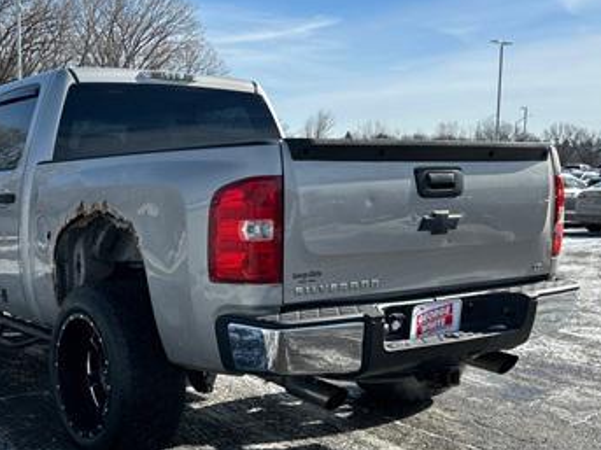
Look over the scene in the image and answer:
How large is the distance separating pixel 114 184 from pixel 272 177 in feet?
3.24

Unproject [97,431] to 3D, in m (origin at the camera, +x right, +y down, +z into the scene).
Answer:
(-1.00, 1.02, 3.75)

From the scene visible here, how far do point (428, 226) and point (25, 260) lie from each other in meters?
2.37

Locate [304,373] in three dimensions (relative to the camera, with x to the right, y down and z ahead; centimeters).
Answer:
(1, 59, 309)

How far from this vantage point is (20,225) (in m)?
4.52

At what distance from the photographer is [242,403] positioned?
16.4ft

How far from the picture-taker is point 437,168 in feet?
11.9

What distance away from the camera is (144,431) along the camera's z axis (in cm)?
358

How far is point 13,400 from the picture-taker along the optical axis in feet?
15.8

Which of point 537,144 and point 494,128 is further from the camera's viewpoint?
point 494,128

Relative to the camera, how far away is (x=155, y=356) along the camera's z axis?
3569mm

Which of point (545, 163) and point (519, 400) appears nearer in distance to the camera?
point (545, 163)

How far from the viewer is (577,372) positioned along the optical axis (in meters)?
6.26

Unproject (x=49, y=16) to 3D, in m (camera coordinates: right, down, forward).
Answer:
(-18.69, -15.59, 57.57)

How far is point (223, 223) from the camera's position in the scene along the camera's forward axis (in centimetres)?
310

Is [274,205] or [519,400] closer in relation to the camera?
[274,205]

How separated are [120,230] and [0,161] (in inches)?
57.3

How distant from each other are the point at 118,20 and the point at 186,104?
191 feet

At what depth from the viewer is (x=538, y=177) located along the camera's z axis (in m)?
4.14

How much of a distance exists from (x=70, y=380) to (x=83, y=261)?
661 mm

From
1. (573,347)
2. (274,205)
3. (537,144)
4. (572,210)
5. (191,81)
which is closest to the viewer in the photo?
(274,205)

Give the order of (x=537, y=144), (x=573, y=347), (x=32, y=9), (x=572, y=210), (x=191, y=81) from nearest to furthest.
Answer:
(x=537, y=144) < (x=191, y=81) < (x=573, y=347) < (x=572, y=210) < (x=32, y=9)

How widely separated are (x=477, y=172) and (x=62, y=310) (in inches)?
84.6
